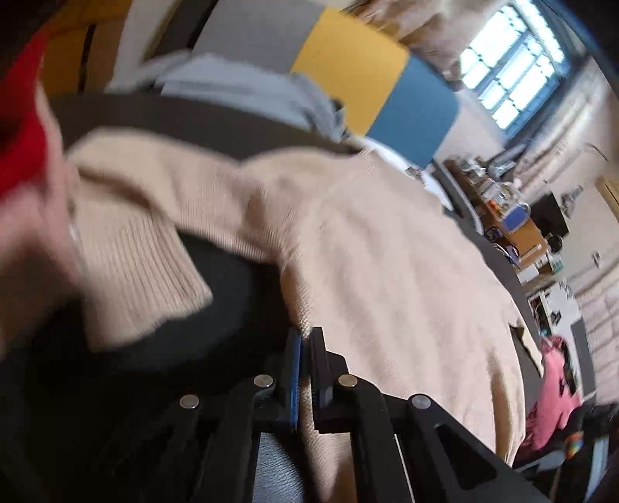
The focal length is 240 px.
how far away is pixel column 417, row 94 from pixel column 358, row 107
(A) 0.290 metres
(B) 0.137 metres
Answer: A
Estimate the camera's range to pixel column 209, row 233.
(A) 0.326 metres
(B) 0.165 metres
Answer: B
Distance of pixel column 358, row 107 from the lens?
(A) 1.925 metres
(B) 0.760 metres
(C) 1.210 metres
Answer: B
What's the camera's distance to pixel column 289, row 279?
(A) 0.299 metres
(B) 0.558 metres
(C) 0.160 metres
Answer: C
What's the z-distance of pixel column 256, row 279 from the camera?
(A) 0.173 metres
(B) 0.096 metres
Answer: A
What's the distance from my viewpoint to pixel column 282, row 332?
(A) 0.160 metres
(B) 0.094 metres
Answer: A
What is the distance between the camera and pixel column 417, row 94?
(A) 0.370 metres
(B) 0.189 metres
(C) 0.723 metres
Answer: C
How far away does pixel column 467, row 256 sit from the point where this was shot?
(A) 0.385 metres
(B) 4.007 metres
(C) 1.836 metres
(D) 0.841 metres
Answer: A
